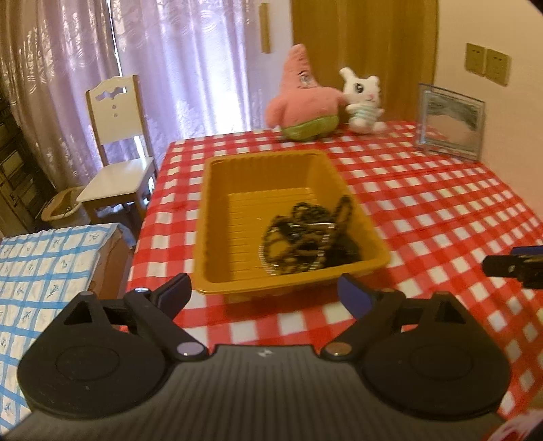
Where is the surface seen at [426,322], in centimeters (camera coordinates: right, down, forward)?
(5.0, 3.3, 6.1)

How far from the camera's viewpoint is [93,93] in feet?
3.583

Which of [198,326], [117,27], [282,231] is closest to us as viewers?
[198,326]

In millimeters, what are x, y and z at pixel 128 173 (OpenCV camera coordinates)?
(-760, -234, 1259)

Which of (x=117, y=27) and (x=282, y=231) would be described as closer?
(x=282, y=231)

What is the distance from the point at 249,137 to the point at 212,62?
0.906 metres

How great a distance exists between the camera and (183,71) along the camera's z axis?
3.947ft

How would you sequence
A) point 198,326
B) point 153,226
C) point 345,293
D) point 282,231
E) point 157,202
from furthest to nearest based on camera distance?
point 157,202 > point 153,226 > point 282,231 > point 198,326 > point 345,293

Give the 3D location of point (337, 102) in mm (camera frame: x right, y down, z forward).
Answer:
(184, -283, 577)

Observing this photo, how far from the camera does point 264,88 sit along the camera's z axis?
1148 millimetres

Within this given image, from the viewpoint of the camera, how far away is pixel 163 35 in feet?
3.413

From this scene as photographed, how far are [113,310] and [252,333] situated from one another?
19.7cm

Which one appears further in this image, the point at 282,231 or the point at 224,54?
the point at 224,54

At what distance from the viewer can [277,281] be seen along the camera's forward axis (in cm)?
23.2

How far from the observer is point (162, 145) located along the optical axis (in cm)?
143.8

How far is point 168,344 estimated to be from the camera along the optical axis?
0.059m

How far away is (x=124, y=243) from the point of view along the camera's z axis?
2.923 ft

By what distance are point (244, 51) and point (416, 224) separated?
1280 millimetres

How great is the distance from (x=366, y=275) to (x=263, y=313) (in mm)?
139

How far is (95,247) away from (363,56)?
1020mm

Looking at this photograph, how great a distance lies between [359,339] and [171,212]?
1.303ft

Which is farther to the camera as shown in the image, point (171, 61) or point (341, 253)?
point (171, 61)

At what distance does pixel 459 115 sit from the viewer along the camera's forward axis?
463mm
